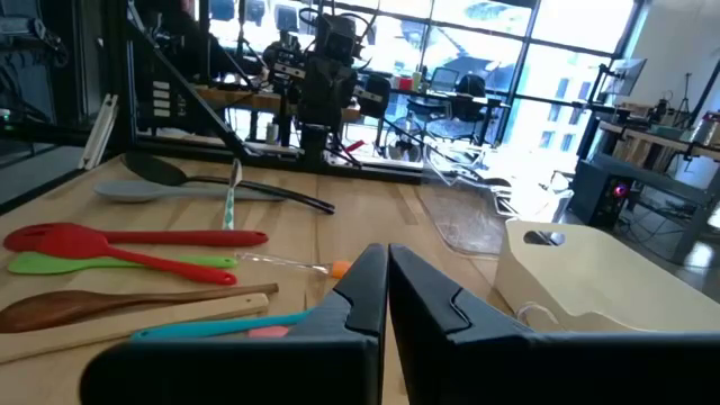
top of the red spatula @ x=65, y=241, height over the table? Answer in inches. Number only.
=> 0.7
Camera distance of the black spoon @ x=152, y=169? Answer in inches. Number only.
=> 23.2
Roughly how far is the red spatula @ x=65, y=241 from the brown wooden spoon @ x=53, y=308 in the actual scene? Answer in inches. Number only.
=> 4.2
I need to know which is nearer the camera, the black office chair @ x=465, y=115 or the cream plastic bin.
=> cream plastic bin
